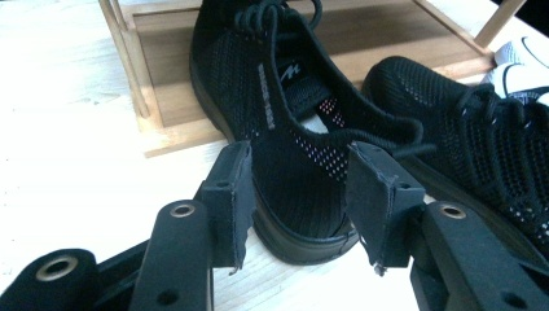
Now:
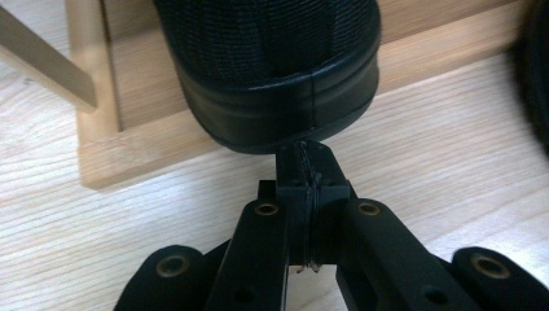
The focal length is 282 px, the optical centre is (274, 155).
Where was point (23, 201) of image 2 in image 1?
[98, 164]
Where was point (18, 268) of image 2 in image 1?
[97, 197]
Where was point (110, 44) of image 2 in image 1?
[154, 87]
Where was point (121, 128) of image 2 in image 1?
[164, 125]
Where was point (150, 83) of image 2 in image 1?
[179, 107]
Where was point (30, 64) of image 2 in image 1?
[137, 85]
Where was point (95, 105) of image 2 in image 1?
[148, 114]
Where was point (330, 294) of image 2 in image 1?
hidden
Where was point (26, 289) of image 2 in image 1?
[103, 208]
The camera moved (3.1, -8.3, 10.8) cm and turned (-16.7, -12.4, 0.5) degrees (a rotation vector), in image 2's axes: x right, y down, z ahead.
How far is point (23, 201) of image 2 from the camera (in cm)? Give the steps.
Same point in image 1: (98, 164)
Lens distortion: small
Without the rotation = (98, 164) rotated by (16.7, 12.4, -0.5) degrees = (170, 84)
Parallax in x = 170 - 23 = 147 px
Pixels from centre = 170 - 274 = -104 px
Depth = (focal length * move right - pixels from centre * move ahead) / parallax = (282 * 3.1 - (-104) * 10.8) / 147 = (874.2 - (-1123.2)) / 147 = 1997.4 / 147 = 13.6 cm
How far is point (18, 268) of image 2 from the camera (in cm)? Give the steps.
Same point in image 1: (97, 197)
Lens distortion: small
Without the rotation = (97, 197) rotated by (16.7, 12.4, -0.5) degrees = (173, 115)
Parallax in x = 173 - 18 = 155 px
Pixels from centre = 173 - 274 = -101 px
Depth = (focal length * move right - pixels from centre * move ahead) / parallax = (282 * 3.1 - (-101) * 10.8) / 155 = (874.2 - (-1090.8)) / 155 = 1965 / 155 = 12.7 cm
